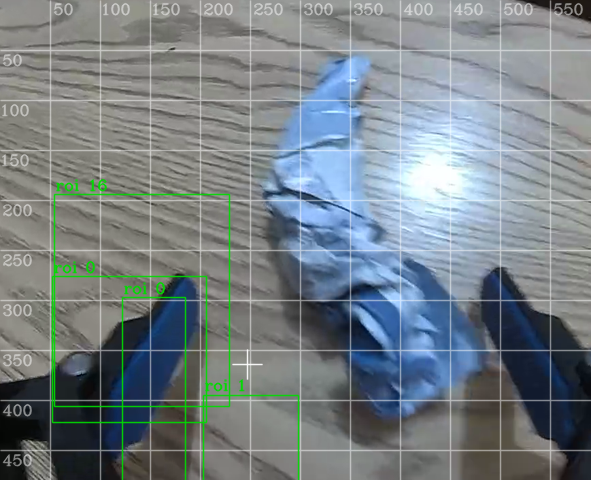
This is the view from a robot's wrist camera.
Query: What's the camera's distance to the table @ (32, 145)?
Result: 18.3 centimeters.
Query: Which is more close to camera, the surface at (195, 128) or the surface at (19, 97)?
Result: The surface at (195, 128).
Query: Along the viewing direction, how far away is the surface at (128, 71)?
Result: 18.5 centimeters.
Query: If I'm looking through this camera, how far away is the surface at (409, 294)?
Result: 10.1 centimeters.
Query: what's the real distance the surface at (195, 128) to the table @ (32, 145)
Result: 9.7 centimeters.
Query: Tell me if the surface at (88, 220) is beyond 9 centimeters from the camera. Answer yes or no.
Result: Yes.
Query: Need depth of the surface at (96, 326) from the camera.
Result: 14.6 centimeters.
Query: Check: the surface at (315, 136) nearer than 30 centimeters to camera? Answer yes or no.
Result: Yes.
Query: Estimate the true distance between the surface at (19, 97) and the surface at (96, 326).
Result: 15.3 centimeters.
